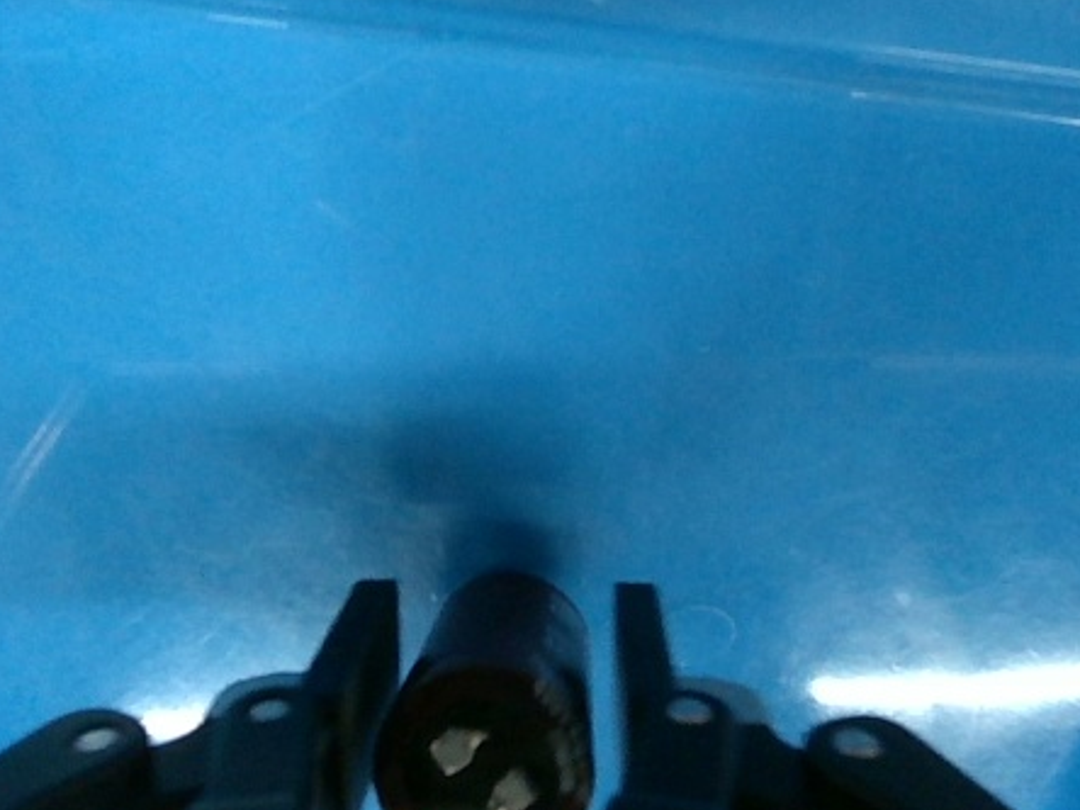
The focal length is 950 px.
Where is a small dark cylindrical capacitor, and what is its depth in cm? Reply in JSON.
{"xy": [492, 752], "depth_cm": 13.2}
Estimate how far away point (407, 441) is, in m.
0.16
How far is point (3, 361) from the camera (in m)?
0.15
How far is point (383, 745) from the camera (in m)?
0.14
